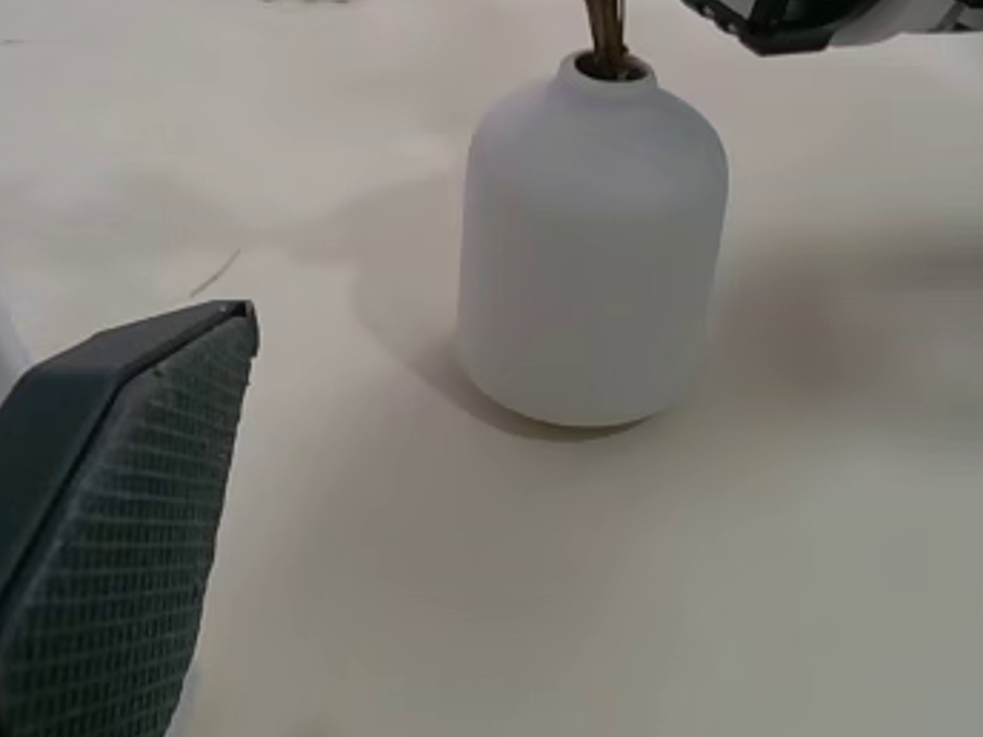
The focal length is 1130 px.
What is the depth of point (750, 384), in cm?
33.2
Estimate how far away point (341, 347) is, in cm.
34.0
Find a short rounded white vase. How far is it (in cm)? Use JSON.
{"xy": [595, 178], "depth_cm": 27.5}
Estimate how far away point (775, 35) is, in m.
0.30
